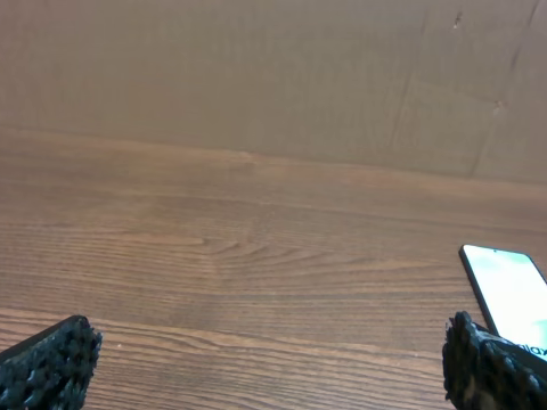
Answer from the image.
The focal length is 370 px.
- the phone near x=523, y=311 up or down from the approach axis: Down
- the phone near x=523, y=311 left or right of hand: Right
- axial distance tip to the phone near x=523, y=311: 7.6 inches
